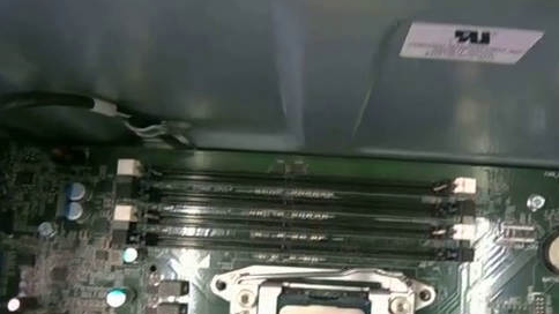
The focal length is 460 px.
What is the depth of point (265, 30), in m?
0.11
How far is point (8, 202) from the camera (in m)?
0.21
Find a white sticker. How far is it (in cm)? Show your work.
Position in the image: (430, 40)
Opposite edges: (405, 39), (530, 47)
Span in the image = sqrt((530 - 405)^2 + (47 - 39)^2) = 125 px
True span ≈ 3.0 cm
Distance from the camera = focal length * true span / span in the image = 460 * 3.0 / 125 = 11.0 cm
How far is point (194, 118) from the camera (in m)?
0.18
